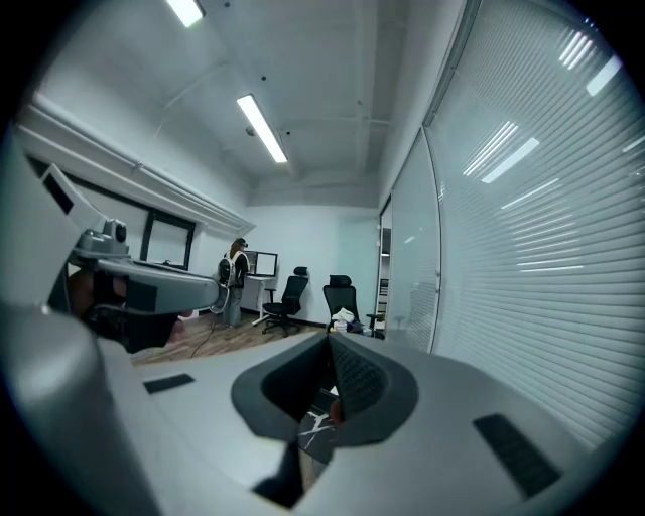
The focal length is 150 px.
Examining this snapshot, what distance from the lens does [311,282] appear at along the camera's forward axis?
3.070 metres

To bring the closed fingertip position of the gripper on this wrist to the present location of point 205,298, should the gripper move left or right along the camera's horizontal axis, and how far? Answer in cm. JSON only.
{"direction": "left", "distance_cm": 8.8}

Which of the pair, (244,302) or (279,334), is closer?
(279,334)

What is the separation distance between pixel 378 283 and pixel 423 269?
1.893m

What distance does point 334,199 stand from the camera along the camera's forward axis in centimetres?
323.0

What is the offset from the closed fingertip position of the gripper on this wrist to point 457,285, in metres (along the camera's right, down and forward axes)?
(0.687, 0.103, 0.538)

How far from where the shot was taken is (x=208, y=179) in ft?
7.894

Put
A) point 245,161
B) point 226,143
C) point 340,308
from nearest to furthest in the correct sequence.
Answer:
point 340,308 → point 226,143 → point 245,161

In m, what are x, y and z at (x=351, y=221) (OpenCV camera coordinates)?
(0.503, -0.723, 3.096)

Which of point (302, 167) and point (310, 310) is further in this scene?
point (302, 167)

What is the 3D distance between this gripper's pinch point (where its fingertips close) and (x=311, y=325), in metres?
3.176

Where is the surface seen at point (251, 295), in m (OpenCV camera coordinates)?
(-1.750, 0.925, 3.240)

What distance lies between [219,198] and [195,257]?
136.0 cm

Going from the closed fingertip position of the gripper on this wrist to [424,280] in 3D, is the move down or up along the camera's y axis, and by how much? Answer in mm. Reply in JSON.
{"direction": "down", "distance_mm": 127}

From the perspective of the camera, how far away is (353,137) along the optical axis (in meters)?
2.452

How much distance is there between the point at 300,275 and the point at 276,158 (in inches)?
88.00

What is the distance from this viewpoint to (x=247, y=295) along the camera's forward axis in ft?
10.689

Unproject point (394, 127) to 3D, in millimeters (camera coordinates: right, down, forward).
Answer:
(995, -1898, 1733)

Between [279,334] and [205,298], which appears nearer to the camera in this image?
[205,298]

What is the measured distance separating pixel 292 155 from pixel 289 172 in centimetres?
39.1

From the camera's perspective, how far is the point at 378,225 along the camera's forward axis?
2991 millimetres

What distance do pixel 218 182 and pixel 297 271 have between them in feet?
8.524

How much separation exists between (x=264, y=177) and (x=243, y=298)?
315.8 centimetres

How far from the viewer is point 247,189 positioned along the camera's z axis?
3.583m

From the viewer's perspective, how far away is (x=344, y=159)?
120.37 inches

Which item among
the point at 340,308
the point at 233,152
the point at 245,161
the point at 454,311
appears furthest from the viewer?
the point at 245,161

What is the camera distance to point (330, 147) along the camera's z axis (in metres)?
2.735
